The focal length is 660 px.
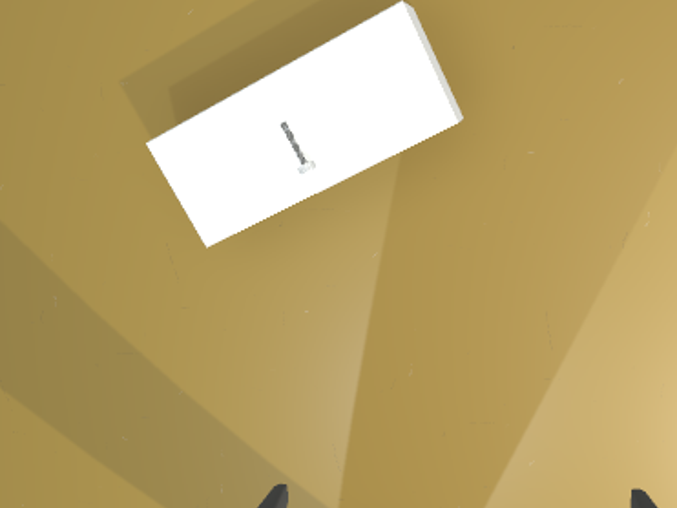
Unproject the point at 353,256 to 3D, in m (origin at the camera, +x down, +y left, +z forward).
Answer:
(0.002, -0.010, 0.408)

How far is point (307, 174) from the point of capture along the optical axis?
1.189ft

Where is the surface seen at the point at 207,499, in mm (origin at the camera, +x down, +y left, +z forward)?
(176, 93, 484)

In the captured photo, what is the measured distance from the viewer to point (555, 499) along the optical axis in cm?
41.5

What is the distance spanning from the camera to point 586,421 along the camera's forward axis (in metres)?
0.396

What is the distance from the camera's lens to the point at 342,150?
13.94 inches

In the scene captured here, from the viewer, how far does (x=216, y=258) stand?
43.2 centimetres

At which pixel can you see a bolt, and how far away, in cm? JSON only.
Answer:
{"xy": [305, 165], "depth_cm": 35.2}

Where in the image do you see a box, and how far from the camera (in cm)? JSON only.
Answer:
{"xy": [325, 116], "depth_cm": 35.2}

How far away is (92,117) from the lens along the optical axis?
1.405 feet

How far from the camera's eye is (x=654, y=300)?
366mm

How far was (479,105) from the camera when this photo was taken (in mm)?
366

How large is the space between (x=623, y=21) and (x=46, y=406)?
44.9 centimetres
